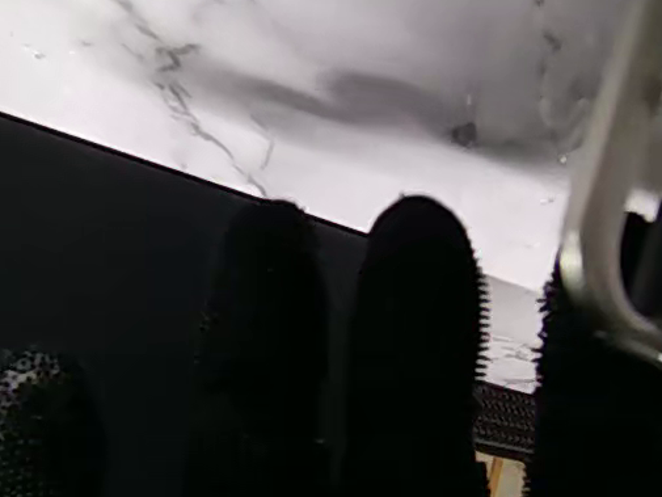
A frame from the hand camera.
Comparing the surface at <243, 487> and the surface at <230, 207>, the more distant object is the surface at <230, 207>.
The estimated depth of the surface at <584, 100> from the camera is eleven centimetres.
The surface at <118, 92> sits fifteen centimetres from the camera.
